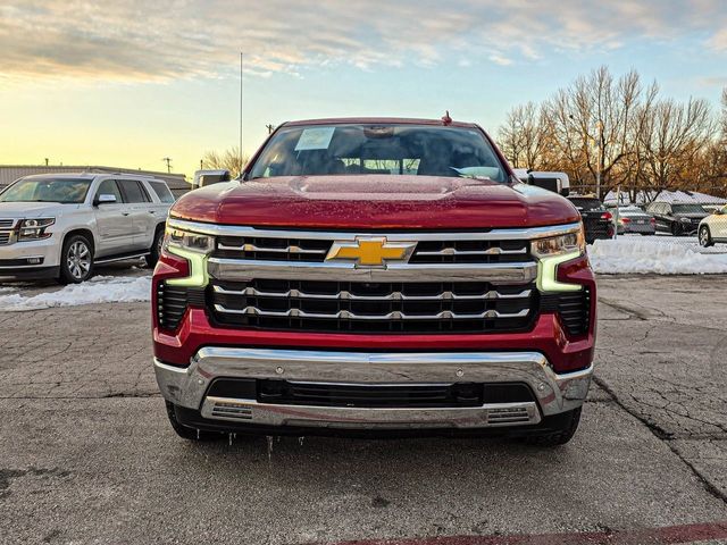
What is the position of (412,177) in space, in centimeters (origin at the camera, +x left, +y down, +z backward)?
(-28, -54, -357)

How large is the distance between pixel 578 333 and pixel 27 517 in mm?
2501

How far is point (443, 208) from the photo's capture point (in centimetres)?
269

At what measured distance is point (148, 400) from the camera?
421cm

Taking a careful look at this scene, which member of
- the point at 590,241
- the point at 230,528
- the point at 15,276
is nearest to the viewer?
the point at 230,528

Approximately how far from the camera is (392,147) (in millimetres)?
4344

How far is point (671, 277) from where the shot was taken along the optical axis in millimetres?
11750

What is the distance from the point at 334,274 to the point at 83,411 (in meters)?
2.33

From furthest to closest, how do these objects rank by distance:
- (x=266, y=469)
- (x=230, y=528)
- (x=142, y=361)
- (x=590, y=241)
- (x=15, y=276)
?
(x=590, y=241) → (x=15, y=276) → (x=142, y=361) → (x=266, y=469) → (x=230, y=528)

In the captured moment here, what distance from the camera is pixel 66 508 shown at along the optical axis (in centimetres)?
274

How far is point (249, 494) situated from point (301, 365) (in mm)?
740

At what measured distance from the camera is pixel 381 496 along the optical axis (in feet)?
9.35

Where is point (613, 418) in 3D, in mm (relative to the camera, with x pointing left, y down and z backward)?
(-1552, 905, -3885)

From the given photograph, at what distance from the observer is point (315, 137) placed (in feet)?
14.5

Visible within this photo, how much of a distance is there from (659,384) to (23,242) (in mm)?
9073

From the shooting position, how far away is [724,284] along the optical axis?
10750mm

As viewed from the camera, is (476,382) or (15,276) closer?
(476,382)

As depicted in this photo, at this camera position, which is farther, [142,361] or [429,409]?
[142,361]

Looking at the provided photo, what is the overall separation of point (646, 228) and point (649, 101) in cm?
2798

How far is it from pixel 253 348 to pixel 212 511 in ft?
2.43

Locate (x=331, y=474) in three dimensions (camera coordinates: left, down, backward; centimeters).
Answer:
(16, 99, -308)

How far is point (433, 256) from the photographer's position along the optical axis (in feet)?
8.66

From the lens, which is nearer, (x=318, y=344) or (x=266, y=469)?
(x=318, y=344)
